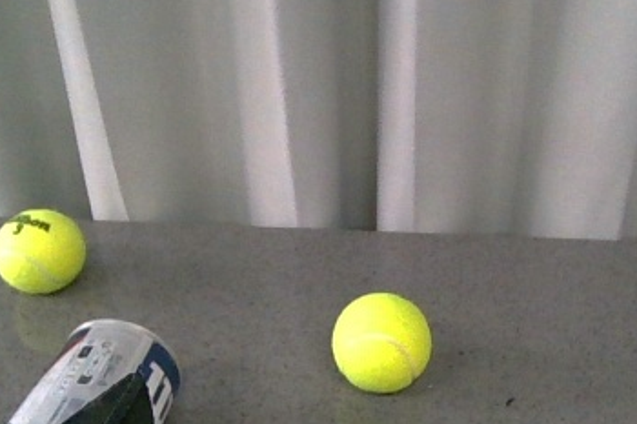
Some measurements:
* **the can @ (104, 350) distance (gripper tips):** 15 in
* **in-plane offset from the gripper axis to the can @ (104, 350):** 7 in to the left, 8 in down
